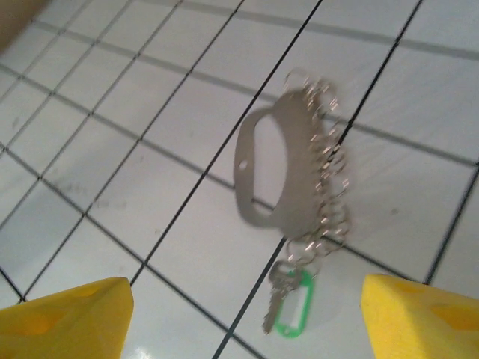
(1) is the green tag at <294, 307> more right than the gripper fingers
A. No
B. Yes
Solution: B
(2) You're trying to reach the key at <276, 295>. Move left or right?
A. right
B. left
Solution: A
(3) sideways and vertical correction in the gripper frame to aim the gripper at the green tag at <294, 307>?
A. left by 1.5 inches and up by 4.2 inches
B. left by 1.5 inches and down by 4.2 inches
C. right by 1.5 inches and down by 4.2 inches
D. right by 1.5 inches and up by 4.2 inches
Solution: C
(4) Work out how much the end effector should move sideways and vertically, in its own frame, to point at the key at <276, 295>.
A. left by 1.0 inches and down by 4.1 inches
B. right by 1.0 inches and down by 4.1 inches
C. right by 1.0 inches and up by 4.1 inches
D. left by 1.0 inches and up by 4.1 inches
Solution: B
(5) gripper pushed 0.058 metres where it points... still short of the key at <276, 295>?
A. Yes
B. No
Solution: A
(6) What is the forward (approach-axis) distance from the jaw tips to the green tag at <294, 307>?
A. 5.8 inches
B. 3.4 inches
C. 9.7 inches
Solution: B
